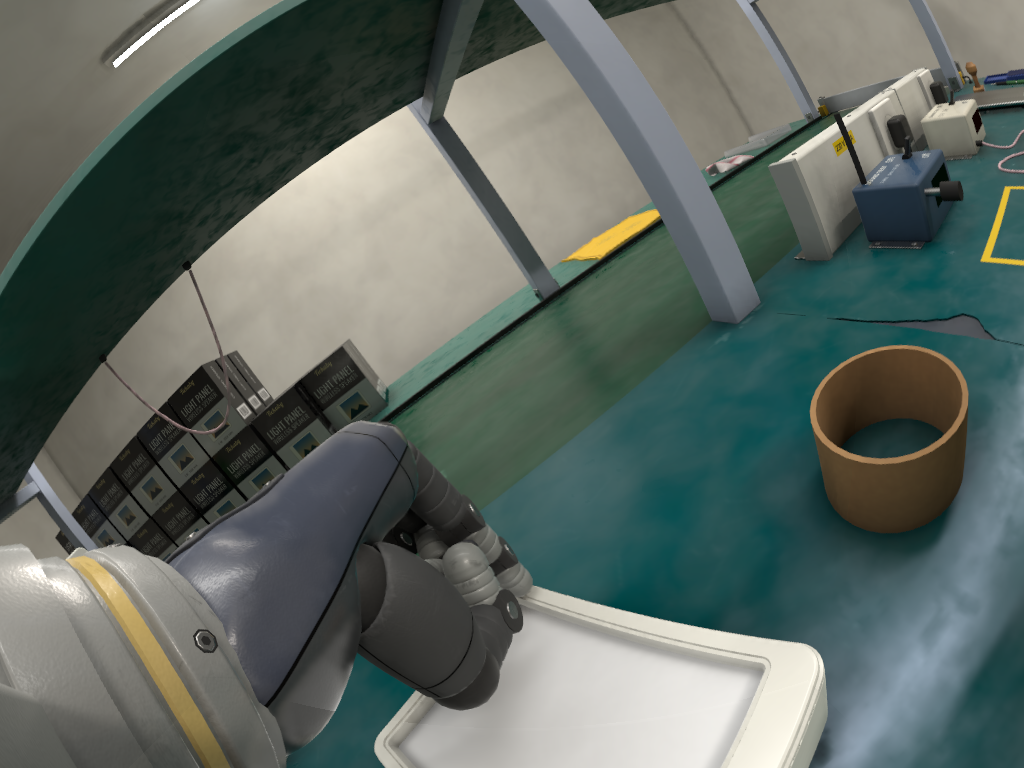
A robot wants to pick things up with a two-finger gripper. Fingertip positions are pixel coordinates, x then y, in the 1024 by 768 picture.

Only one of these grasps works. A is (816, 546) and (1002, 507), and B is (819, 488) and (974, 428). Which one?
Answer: B

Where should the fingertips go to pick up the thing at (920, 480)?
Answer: [[813, 454], [972, 432]]

